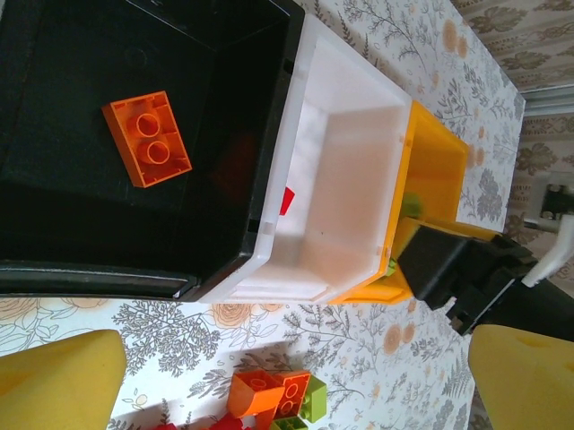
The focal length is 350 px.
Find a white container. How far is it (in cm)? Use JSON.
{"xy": [347, 112], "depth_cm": 30.3}
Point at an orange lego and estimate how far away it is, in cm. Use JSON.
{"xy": [140, 121], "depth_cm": 19.7}
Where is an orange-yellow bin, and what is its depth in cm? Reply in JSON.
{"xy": [433, 160], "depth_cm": 36.4}
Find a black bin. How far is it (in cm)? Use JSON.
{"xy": [84, 233], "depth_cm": 20.1}
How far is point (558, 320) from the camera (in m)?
0.22
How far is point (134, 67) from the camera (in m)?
0.21
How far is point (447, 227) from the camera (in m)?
0.32
